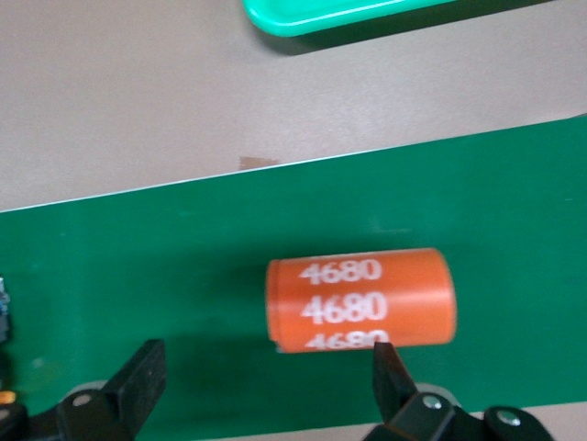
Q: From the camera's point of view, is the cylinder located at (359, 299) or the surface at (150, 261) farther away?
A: It's the surface at (150, 261).
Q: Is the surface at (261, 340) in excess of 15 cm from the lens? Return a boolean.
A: true
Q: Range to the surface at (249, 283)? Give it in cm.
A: 19.3 cm from the camera.
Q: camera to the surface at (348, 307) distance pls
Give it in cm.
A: I'd estimate 14.5 cm.
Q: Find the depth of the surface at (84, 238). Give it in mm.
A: The depth is 196 mm.
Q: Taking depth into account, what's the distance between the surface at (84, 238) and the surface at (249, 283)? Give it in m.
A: Just about 0.096 m.
